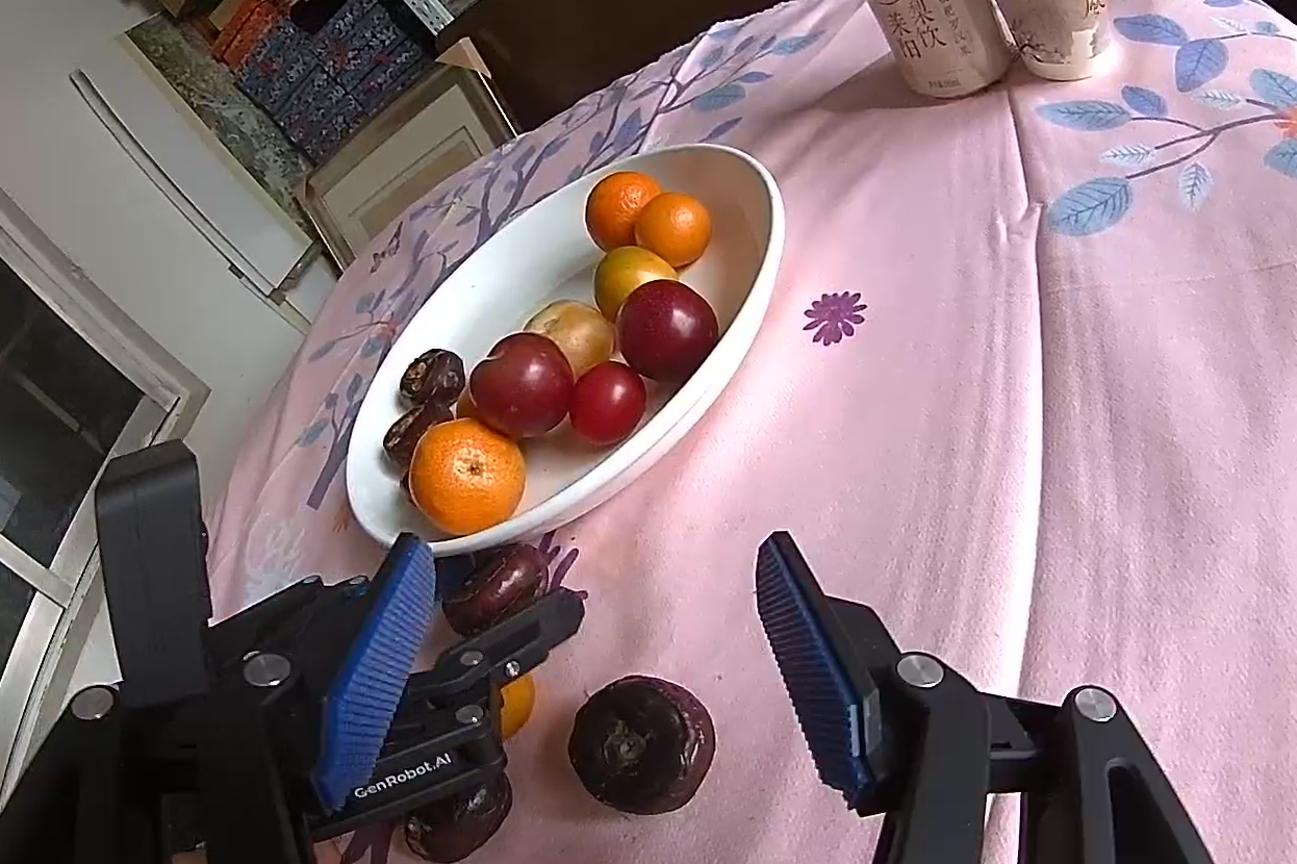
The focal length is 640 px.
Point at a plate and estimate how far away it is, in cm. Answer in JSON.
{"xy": [543, 256], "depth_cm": 39.7}
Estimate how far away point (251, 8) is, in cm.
123.7
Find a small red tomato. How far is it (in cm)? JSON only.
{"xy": [607, 402], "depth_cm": 23.9}
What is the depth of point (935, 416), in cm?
18.0
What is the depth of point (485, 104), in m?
1.177
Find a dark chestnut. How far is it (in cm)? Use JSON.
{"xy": [642, 740], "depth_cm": 14.9}
